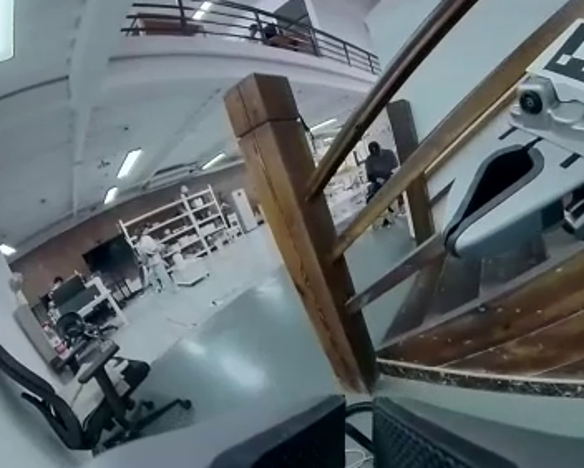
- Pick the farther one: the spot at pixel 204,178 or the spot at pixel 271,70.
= spot at pixel 204,178
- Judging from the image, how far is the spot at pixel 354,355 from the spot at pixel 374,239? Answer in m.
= 2.35
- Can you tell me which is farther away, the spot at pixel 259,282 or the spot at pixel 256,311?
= spot at pixel 259,282
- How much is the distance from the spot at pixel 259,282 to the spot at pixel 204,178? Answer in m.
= 4.58
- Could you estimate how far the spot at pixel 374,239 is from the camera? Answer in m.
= 3.07
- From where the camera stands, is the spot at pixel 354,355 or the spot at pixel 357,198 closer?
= spot at pixel 354,355
